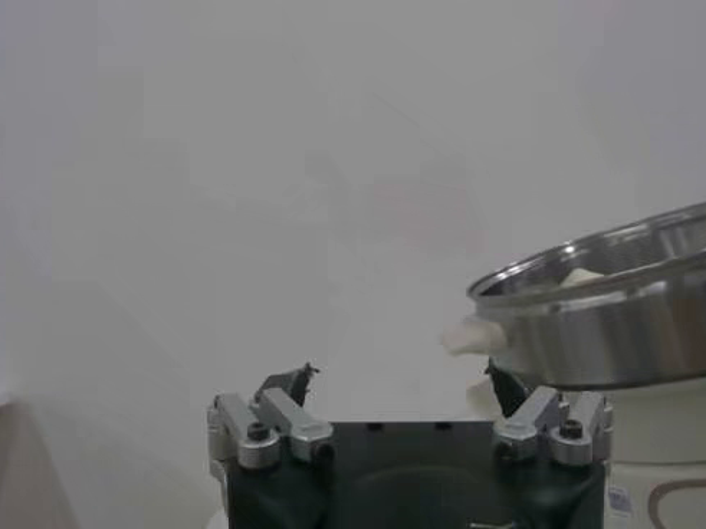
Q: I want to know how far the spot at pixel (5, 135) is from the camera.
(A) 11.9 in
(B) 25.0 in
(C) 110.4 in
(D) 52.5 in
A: (B) 25.0 in
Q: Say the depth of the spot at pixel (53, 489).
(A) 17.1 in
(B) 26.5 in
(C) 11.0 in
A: (B) 26.5 in
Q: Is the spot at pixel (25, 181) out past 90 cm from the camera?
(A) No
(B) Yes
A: (A) No
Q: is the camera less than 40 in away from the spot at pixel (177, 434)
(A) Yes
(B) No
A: (A) Yes
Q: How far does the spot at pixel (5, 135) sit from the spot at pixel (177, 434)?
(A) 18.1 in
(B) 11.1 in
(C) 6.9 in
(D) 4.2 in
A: (A) 18.1 in
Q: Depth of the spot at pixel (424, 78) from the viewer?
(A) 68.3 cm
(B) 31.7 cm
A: (A) 68.3 cm
